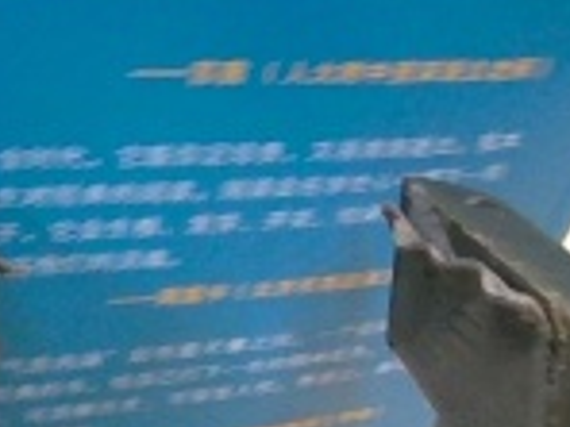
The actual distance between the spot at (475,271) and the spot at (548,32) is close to 2 inches.
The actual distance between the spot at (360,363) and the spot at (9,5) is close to 4 inches.
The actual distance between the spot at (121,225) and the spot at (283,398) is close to 2 inches.
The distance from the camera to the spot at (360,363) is 6 inches.
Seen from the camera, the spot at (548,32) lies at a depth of 5 inches.
